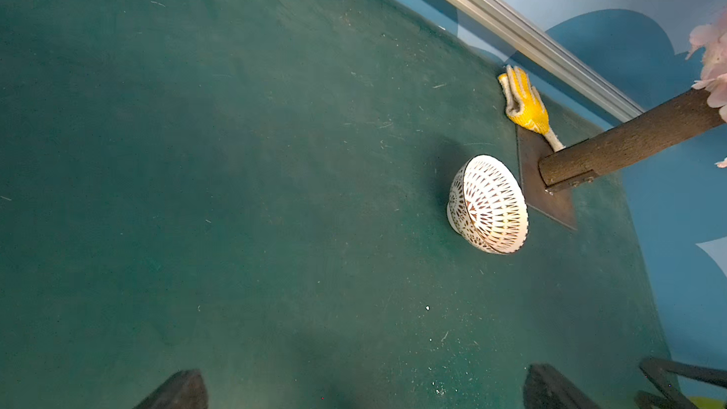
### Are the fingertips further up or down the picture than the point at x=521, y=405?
Up.

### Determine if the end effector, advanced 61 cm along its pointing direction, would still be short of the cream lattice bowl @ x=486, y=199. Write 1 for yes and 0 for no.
0

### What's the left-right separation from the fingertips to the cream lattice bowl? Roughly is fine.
Right: 15 cm.

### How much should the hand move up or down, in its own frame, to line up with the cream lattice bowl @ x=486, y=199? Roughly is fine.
Down: 11 cm.

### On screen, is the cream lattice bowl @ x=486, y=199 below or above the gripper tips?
Above.

